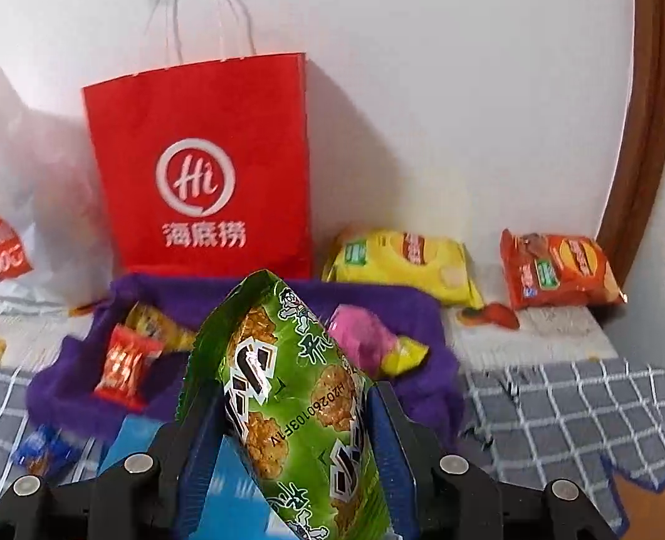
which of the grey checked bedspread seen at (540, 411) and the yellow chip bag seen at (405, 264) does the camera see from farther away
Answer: The yellow chip bag.
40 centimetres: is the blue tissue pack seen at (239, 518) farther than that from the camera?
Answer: No.
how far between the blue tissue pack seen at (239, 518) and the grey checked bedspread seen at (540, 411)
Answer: roughly 27.4 centimetres
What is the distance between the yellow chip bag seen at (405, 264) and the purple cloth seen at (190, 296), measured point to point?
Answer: I get 25.1 centimetres.
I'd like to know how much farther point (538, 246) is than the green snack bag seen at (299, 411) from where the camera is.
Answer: About 37.8 centimetres further away.
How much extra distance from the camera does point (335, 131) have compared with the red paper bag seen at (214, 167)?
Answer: 8.5 centimetres, approximately.
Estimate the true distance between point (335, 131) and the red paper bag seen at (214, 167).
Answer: Straight line: 16.0 centimetres.
